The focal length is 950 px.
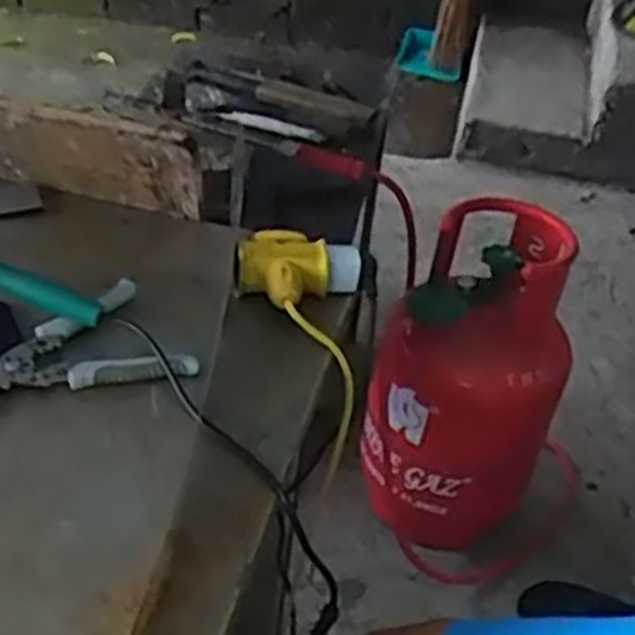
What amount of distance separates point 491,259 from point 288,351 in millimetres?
718

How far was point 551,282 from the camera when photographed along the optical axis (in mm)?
1400

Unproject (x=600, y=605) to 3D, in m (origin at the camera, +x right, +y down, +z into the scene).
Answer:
(0.471, 0.479, 1.567)

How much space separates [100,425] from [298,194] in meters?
0.772

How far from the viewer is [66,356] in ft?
2.469

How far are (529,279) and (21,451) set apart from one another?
0.880 meters

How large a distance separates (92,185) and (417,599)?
95.8 cm

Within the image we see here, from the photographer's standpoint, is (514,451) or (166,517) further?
(514,451)

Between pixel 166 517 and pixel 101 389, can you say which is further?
pixel 101 389

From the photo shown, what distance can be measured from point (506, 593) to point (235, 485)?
1089 mm

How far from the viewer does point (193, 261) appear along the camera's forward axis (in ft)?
2.882

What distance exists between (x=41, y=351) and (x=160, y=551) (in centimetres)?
22.3

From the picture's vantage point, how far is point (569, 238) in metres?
1.478

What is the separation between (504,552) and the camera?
1.638 meters

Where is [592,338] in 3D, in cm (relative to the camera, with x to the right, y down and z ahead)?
(66.2, 5.2, 230.4)

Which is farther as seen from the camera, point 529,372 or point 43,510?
point 529,372

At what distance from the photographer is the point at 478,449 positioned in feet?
4.899

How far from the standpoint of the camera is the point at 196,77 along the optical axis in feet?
5.568

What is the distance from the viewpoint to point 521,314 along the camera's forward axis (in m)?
1.402

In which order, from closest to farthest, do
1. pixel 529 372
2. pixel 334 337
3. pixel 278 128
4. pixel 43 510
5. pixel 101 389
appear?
pixel 43 510 → pixel 101 389 → pixel 334 337 → pixel 529 372 → pixel 278 128

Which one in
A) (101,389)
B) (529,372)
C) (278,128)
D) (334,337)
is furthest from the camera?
(278,128)

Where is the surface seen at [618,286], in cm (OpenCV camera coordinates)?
(80.1, -8.0, 255.3)

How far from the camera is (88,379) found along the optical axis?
738 mm
